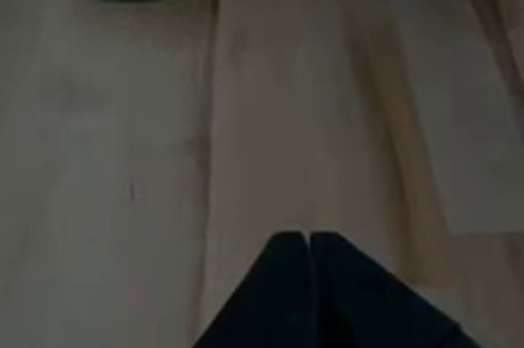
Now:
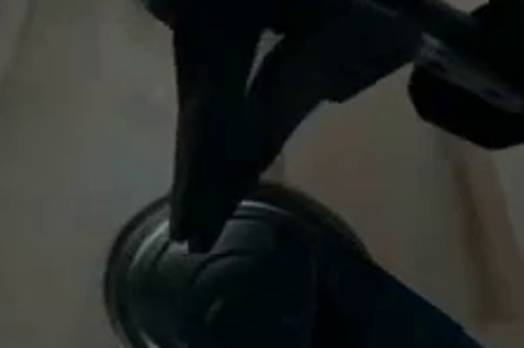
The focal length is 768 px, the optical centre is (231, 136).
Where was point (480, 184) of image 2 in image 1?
[408, 152]
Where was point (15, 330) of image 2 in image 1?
out of view
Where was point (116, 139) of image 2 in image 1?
[44, 125]
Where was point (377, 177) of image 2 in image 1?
[304, 152]
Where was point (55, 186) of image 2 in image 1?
out of view
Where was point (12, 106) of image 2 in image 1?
out of view
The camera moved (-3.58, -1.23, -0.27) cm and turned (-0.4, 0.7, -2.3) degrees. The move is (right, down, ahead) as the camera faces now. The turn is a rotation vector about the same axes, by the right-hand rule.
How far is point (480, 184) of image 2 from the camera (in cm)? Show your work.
In image 1: (408, 152)
Lens distortion: small
Corrected for the turn = (408, 152) rotated by (0.4, -0.7, 2.3) degrees = (397, 153)
Disparity in x = 397 - 480 = -83 px
Pixels from centre = 397 - 231 = 166 px
Depth = (focal length * move right - pixels from centre * move ahead) / disparity = (768 * (-3.58) - 166 * (-0.27)) / (-83) = (-2749.44 - (-44.82)) / (-83) = -2704.62 / (-83) = 32.6 cm
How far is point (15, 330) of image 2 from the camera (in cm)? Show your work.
In image 1: out of view, so can't triangulate
Depth by eye ≈ 27.1 cm
